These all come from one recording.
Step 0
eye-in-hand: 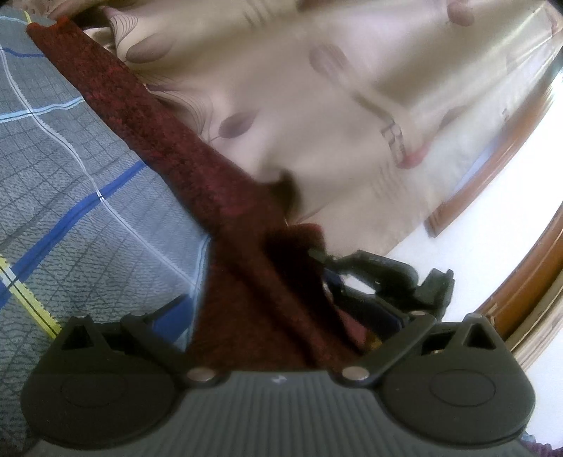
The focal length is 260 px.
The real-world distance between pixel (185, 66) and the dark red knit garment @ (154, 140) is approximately 20.4 centimetres.
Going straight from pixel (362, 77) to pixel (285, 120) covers 20.4 centimetres.
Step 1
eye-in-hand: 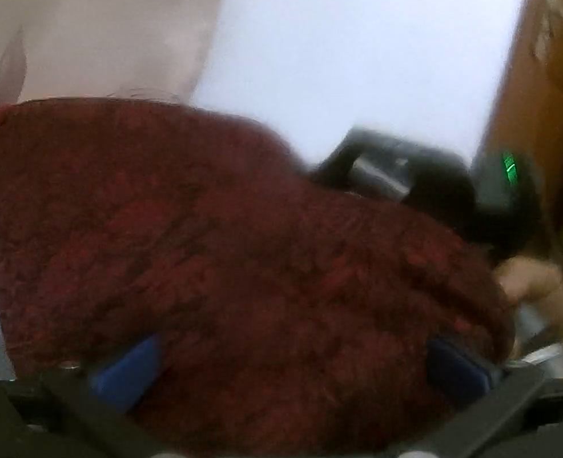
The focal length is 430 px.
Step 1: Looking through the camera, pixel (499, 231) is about 20.8 centimetres away.
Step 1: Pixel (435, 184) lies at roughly 20.4 centimetres from the camera.
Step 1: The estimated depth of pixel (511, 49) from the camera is 67.2 centimetres.
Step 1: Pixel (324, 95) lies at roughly 56.5 centimetres from the camera.
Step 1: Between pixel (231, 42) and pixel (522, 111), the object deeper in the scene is pixel (522, 111).
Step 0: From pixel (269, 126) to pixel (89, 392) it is 51.2 centimetres.
